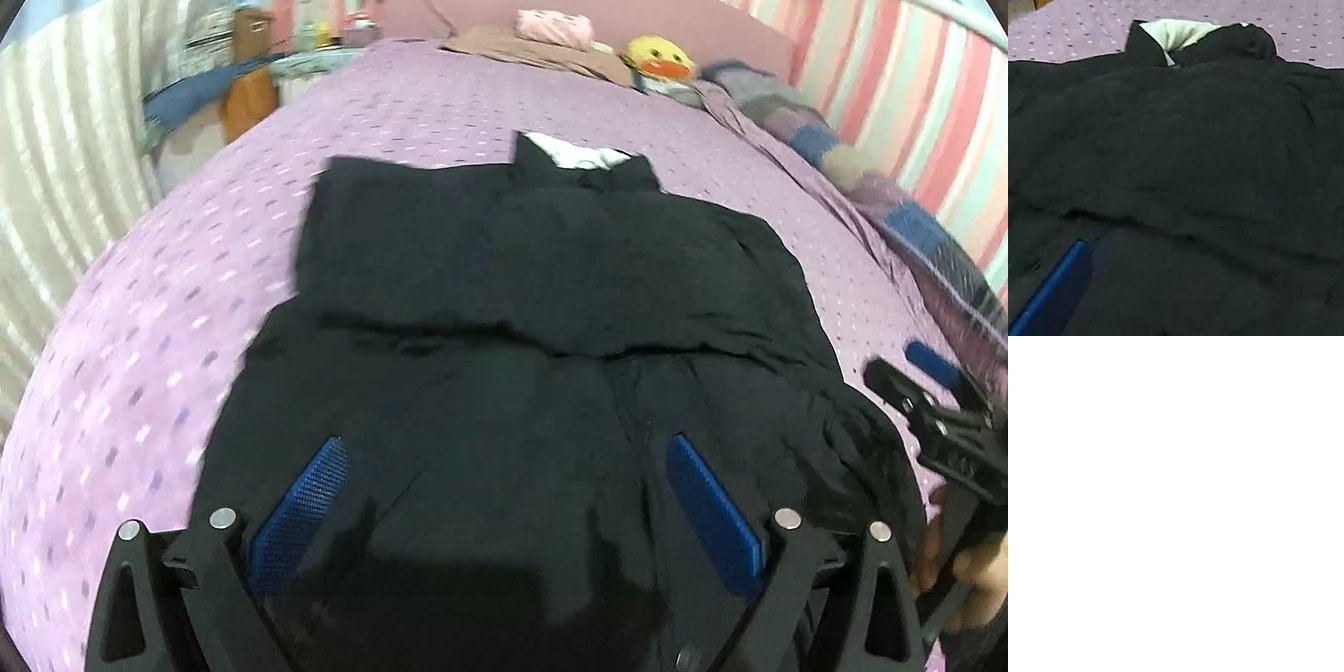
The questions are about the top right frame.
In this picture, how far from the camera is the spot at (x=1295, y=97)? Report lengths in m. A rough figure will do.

0.26

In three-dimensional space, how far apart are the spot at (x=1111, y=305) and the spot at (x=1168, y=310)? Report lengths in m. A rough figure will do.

0.04

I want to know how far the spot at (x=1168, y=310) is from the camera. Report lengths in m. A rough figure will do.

0.20

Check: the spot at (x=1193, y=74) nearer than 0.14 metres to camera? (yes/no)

No.

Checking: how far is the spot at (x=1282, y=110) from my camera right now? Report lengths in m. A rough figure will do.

0.24

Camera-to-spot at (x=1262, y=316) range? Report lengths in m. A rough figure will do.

0.19

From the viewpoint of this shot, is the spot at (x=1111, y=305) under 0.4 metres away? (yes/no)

Yes.

